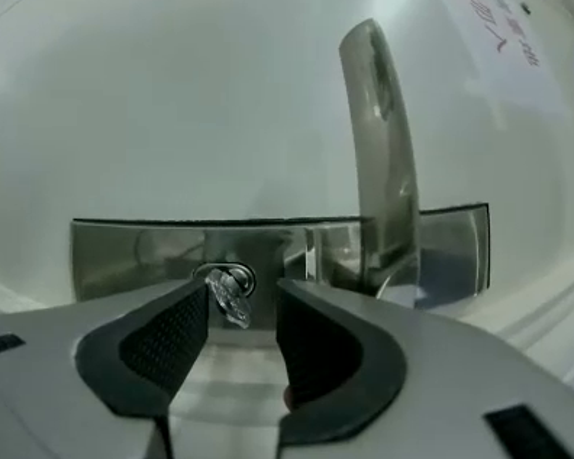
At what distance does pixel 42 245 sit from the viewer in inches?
4.88

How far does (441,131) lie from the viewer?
0.497 feet

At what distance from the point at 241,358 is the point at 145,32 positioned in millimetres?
276

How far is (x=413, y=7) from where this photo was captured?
143 millimetres

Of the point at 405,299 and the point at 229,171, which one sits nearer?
the point at 405,299

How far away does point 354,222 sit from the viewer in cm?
14.4

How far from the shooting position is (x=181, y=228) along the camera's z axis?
129 mm

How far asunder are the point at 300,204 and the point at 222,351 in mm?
107

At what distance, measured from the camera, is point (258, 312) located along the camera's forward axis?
5.23 inches

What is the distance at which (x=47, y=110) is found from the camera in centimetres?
11.3

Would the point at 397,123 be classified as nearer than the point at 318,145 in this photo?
Yes

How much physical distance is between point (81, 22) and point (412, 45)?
14.09 inches

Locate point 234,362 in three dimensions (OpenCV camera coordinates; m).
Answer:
(-0.029, 0.083, 0.128)

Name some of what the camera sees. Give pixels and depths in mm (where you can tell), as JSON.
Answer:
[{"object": "key", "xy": [228, 294]}, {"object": "lock plate", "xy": [135, 257], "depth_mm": 126}]

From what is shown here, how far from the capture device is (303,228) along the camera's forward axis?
0.14m

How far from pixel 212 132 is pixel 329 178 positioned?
8.7 cm

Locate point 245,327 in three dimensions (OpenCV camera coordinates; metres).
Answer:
(-0.024, 0.062, 0.135)

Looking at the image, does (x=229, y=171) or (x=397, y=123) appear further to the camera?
(x=229, y=171)
